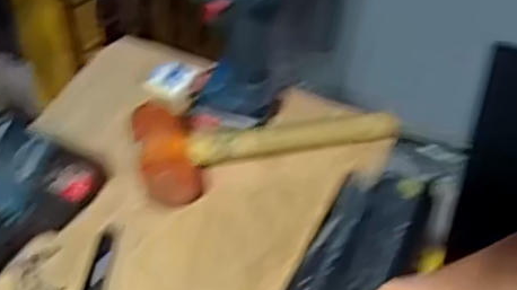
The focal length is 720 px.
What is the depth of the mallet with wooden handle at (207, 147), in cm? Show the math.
Edges: (130, 118), (398, 135)
True size: about 28.8 cm
Size in pixels = sqrt((398 - 130)^2 + (135 - 118)^2) = 269 px
Distance from the camera = focal length * true size / size in pixels = 720 * 28.8 / 269 = 77.1 cm
